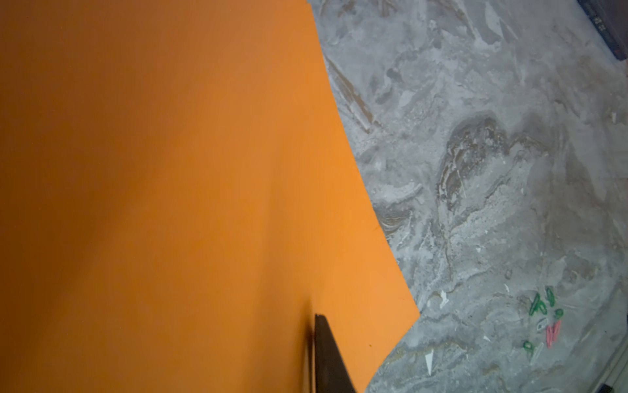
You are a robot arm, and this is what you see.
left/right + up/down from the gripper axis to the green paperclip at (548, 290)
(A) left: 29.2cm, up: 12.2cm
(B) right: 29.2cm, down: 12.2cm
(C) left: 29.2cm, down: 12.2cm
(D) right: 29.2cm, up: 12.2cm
B
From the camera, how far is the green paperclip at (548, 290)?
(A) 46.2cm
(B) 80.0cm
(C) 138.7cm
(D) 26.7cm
D
